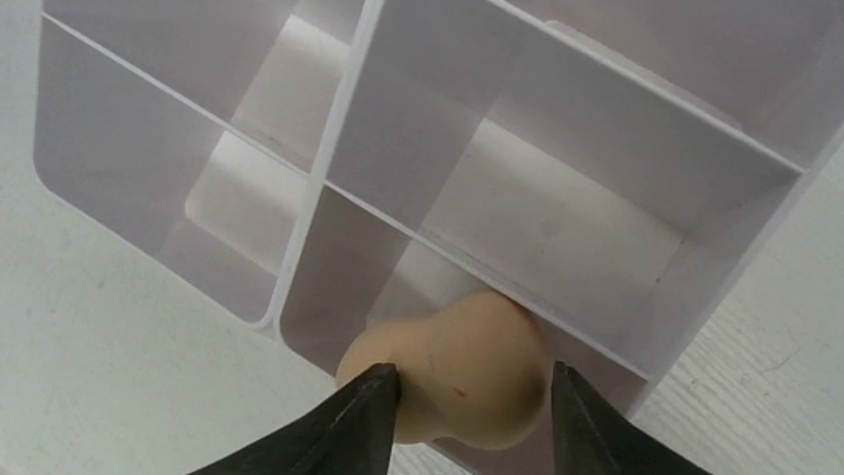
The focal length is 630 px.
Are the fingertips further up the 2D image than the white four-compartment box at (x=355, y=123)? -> no
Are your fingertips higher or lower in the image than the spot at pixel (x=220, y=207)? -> lower
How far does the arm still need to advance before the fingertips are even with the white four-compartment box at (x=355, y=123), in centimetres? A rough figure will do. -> 5
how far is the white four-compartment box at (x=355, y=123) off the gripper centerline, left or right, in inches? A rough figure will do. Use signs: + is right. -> -1
